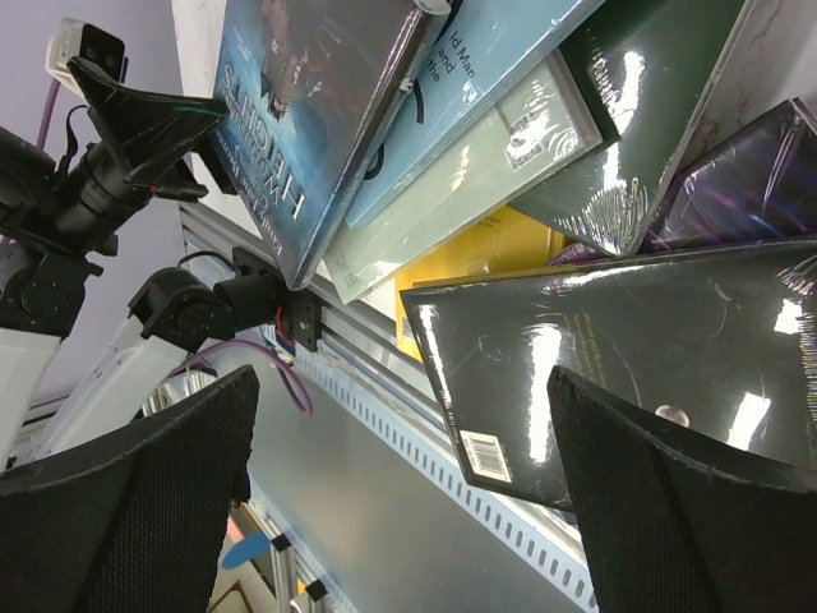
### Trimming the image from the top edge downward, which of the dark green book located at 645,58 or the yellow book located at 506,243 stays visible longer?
the yellow book

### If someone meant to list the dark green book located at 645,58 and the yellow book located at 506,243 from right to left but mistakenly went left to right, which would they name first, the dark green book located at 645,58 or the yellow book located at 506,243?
the yellow book

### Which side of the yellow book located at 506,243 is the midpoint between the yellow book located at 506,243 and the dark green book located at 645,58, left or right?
right

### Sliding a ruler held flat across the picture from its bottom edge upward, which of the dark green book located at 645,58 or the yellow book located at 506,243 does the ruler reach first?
the yellow book

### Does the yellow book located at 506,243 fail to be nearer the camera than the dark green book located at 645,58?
yes

